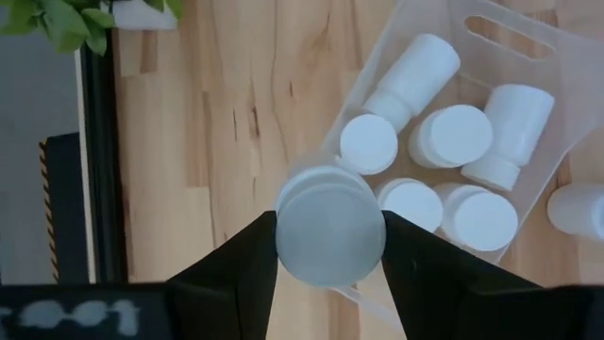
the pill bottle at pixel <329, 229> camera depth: 9.6 centimetres.
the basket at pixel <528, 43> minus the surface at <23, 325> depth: 20.8 centimetres.
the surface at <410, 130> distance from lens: 25.6 centimetres.
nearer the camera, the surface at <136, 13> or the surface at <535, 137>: The surface at <535, 137>.
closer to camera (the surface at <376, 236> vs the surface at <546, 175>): The surface at <376, 236>.
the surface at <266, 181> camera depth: 28.2 centimetres.
